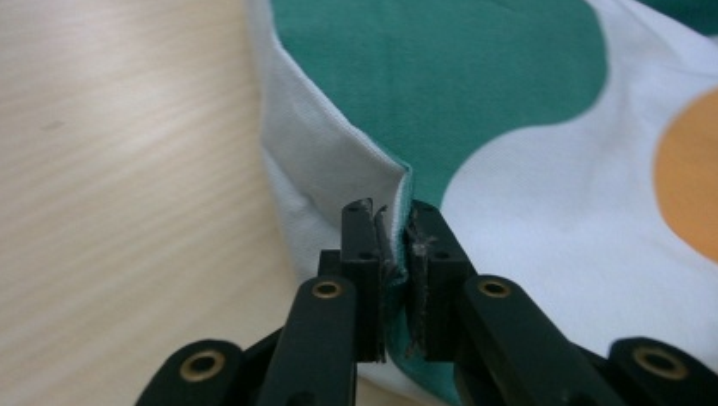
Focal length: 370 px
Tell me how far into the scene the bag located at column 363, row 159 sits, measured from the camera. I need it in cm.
about 13 cm
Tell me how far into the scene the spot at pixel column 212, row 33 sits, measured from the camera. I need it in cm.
about 26 cm
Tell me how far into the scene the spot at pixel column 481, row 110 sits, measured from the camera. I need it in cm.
about 21 cm
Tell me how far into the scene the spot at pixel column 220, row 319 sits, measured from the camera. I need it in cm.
about 14 cm
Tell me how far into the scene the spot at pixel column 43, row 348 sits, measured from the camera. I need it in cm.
about 13 cm
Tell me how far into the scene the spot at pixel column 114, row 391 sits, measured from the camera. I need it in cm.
about 13 cm
